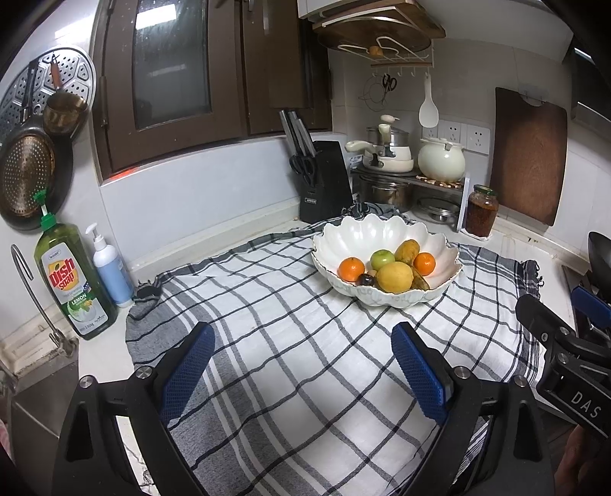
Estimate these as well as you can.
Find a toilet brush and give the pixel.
I can't find the toilet brush in this picture.

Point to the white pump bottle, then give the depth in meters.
(111, 267), 0.347 m

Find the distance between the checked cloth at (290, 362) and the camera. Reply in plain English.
It's roughly 0.298 m from the lens.

